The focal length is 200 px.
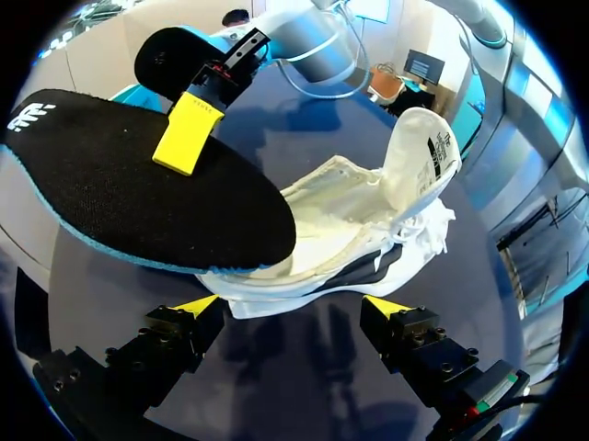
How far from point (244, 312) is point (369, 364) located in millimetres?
142

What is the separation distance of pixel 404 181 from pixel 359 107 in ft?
1.40

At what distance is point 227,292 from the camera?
4.97 inches

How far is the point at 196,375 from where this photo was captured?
141mm

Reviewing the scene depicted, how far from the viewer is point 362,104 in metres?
0.45

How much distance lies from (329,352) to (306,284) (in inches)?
4.07

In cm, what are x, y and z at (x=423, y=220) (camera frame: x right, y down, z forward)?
(11.8, -0.4, 14.7)

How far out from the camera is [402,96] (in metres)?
1.58

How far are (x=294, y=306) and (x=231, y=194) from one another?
13.4cm

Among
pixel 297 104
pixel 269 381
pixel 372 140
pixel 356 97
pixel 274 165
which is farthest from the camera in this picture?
pixel 356 97

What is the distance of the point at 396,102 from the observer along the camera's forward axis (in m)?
1.65

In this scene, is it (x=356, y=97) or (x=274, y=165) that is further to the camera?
(x=356, y=97)

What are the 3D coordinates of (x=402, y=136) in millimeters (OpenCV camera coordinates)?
(79, -64, 114)

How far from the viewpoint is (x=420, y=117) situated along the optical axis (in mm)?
92

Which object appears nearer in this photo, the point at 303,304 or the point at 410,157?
the point at 410,157

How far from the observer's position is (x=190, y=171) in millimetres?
78

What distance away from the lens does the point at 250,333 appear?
0.566ft

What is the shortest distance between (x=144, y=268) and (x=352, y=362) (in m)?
0.27

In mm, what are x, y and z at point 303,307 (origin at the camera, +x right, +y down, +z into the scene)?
(11, 85, 189)

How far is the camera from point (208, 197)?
0.265 ft

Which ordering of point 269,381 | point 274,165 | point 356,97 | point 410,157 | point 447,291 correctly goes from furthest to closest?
point 356,97
point 274,165
point 447,291
point 269,381
point 410,157

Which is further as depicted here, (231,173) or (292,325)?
(292,325)

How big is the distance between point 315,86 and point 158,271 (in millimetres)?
631
